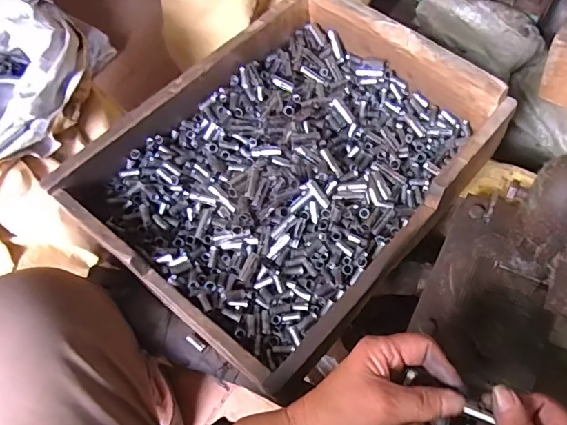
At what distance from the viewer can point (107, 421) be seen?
0.476 m

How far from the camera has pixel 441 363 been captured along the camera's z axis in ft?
1.131

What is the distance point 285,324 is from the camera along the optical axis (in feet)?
1.738

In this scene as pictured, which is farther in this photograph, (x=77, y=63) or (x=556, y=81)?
(x=77, y=63)

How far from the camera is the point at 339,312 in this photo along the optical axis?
507mm

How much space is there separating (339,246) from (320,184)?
0.257 feet

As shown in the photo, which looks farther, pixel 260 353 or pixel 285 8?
pixel 285 8

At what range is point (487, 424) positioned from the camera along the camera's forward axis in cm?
33.1

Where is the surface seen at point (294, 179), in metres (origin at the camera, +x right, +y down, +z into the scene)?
(0.016, -0.039, 0.584)

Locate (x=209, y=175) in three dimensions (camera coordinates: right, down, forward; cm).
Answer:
(-9.1, -4.5, 62.0)

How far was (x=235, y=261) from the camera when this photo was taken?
0.572 metres

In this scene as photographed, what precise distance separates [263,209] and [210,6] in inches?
20.54

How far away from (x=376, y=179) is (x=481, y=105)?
15.7cm

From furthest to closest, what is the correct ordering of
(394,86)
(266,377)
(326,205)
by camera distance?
1. (394,86)
2. (326,205)
3. (266,377)

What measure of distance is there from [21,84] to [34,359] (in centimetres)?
36.9

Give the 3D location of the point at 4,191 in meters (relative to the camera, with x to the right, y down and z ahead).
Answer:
(-0.353, -0.024, 0.658)

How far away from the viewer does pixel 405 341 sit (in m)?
0.352

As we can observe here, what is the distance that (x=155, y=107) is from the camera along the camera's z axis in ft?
2.020

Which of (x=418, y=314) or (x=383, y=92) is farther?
(x=383, y=92)

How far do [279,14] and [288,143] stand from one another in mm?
186

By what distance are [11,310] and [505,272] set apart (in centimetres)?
46.9

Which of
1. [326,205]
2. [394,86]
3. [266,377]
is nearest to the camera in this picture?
[266,377]

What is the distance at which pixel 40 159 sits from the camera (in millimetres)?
674
